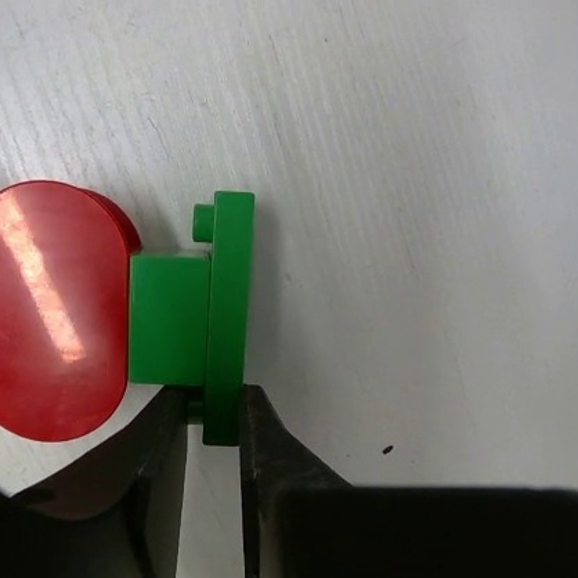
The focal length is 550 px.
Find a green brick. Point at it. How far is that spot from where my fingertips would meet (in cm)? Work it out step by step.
Where the fingertips would meet: at (214, 398), depth ≈ 14.9 cm
Green brick: at (169, 284), depth ≈ 13.0 cm
Ahead = object depth - fingertip depth = 13.0 - 14.9 = -1.9 cm
Right of the fingertips ≈ -1.0 cm
Down from the fingertips ≈ -2.9 cm
Total distance = √(ahead² + right² + down²) = √((-1.9)² + (-1.0)² + (-2.9)²) = 3.6 cm
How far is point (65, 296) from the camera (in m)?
0.128
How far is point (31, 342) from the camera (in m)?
0.130
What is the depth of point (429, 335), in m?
0.174
